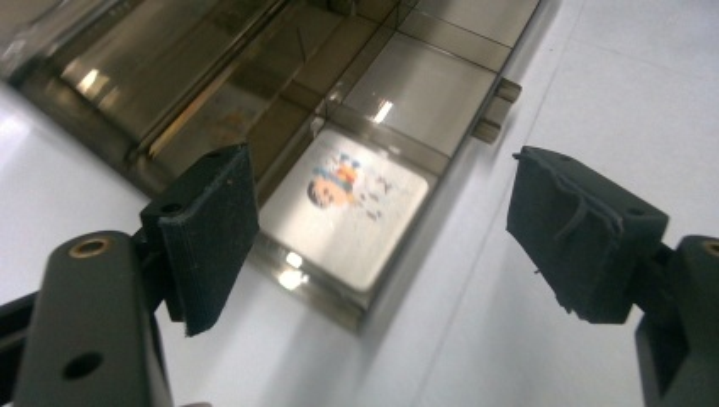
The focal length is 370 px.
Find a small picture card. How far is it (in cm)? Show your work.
Location: (346, 214)
Endpoints: (290, 174), (400, 239)
Apparent size = sqrt((400 - 290)^2 + (239 - 174)^2) = 128 px
True size: about 6.0 cm
Distance from the camera = focal length * true size / apparent size = 370 * 6.0 / 128 = 17.3 cm
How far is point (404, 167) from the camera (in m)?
0.176
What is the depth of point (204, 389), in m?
0.140
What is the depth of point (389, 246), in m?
0.160
